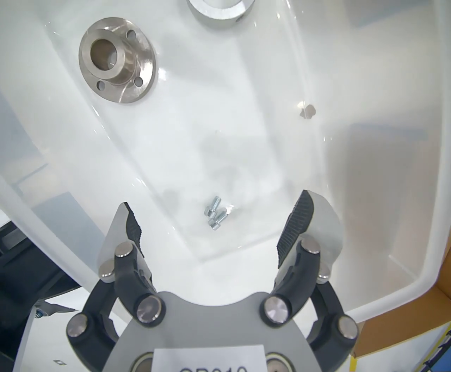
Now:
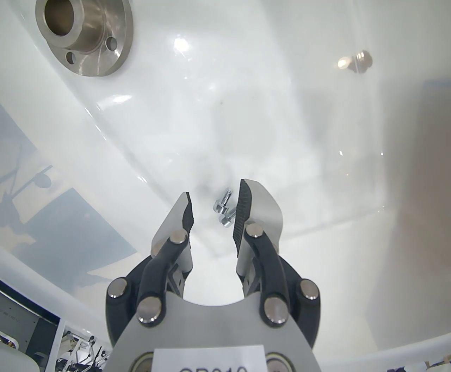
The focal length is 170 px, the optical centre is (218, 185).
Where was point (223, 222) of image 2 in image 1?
[212, 225]
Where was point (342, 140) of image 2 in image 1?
[297, 162]
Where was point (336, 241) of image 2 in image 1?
hidden
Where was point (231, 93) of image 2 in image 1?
[222, 126]
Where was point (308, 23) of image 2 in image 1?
[275, 86]
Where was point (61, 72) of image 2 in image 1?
[86, 93]
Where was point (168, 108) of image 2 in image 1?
[174, 132]
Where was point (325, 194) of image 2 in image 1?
[287, 202]
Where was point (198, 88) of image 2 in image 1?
[199, 120]
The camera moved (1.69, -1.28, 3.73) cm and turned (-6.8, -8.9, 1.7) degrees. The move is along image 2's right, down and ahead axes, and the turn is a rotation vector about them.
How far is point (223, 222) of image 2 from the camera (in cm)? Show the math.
In image 1: (212, 225)
Lens distortion: small
With the camera's turn undone = (212, 225) rotated by (6.8, 8.9, -1.7) degrees = (239, 204)
Parallax in y = 204 - 222 = -18 px
Pixels from centre = 204 - 185 = 19 px
Depth = (focal length * move down - pixels from centre * move ahead) / parallax = (170 * (-1.28) - 19 * 3.73) / (-18) = (-217.6 - 70.87) / (-18) = -288.47 / (-18) = 16.0 cm
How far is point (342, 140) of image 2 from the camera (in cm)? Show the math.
In image 1: (297, 162)
Lens distortion: too large to triangulate
Depth by eye ≈ 11.6 cm
